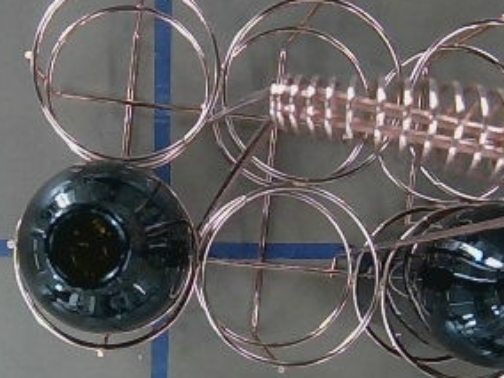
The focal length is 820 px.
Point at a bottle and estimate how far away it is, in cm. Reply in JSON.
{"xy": [107, 236], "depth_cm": 24.0}
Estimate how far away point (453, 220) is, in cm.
36.6
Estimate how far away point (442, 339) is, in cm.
35.9
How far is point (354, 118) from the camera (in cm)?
18.0
